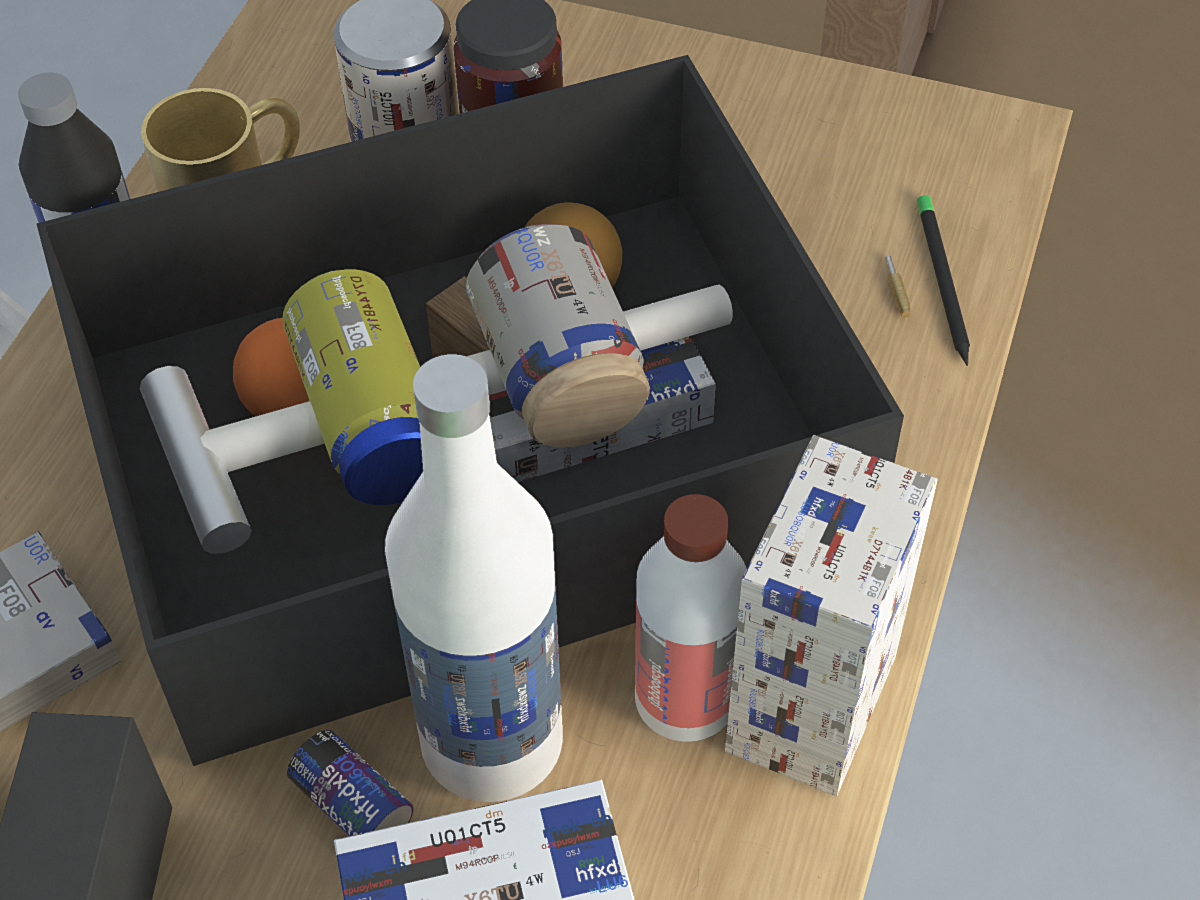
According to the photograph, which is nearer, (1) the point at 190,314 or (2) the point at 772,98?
(1) the point at 190,314

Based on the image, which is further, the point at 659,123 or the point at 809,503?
the point at 659,123

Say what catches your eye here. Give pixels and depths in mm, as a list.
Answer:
- pen (944,277): 1163 mm

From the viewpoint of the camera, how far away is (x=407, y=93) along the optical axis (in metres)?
1.159

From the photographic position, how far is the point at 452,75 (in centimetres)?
118.4

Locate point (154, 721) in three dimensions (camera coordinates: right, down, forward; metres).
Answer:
(-0.240, 0.146, 0.989)

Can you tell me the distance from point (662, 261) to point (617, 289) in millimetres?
38

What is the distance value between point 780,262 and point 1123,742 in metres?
1.141

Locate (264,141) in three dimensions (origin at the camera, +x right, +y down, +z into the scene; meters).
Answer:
(-0.229, -0.211, 1.256)

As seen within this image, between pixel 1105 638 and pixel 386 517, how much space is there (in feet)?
4.105

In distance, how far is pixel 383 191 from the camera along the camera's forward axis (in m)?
1.117

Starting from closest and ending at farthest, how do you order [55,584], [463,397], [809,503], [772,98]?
[463,397] → [809,503] → [55,584] → [772,98]

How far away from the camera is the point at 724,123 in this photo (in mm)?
1090

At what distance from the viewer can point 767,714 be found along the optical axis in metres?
0.924

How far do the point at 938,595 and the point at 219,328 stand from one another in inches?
18.59

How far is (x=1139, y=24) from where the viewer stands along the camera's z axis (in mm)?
2716

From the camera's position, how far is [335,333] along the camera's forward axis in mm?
995

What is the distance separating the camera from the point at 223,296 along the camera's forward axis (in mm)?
1137
